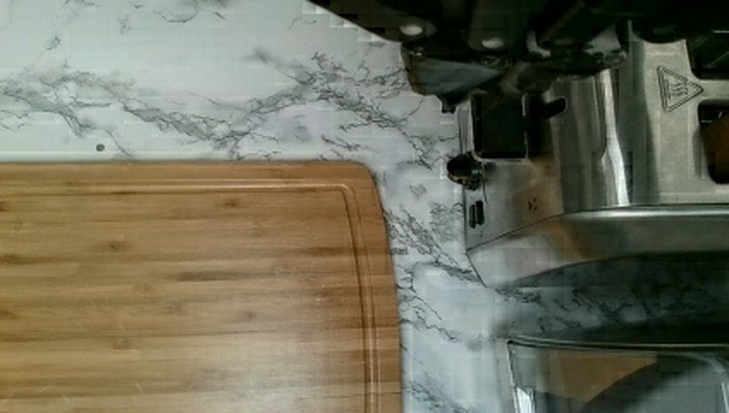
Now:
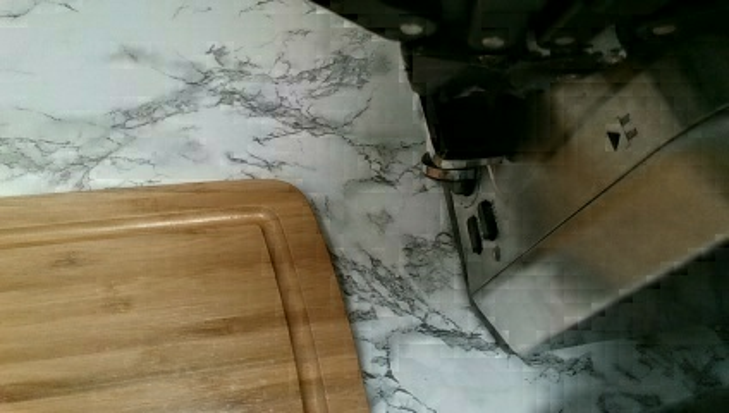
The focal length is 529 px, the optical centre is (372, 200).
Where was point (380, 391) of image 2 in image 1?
[405, 296]
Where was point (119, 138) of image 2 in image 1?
[255, 120]
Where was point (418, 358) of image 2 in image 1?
[430, 281]
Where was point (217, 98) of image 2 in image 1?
[318, 95]
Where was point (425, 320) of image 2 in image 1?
[438, 259]
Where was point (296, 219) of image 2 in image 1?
[364, 190]
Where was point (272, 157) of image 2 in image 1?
[351, 141]
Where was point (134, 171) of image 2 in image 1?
[265, 144]
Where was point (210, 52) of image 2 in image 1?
[315, 58]
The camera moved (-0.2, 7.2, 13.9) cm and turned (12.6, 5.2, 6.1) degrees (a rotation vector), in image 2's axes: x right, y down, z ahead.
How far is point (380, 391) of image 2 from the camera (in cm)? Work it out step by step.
Same point in image 1: (405, 296)
Lens distortion: small
Without the rotation = (405, 296) rotated by (-12.6, -5.2, -6.1) degrees = (375, 421)
Parallax in y = 421 - 391 = 30 px
Pixels from centre = 421 - 200 = 221 px
Depth = (focal length · move down - pixels from centre · move ahead) / parallax = (529 · 7.2 - 221 · 13.9) / 30 = (3808.8 - 3071.9) / 30 = 736.9 / 30 = 24.6 cm
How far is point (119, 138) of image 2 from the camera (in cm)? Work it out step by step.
Same point in image 1: (255, 120)
Lens distortion: small
Without the rotation = (255, 120) rotated by (-12.6, -5.2, -6.1) degrees = (202, 252)
Parallax in y = 252 - 138 = 114 px
Pixels from centre = 252 - 200 = 52 px
Depth = (focal length · move down - pixels from centre · move ahead) / parallax = (529 · 7.2 - 52 · 13.9) / 114 = (3808.8 - 722.8) / 114 = 3086 / 114 = 27.1 cm
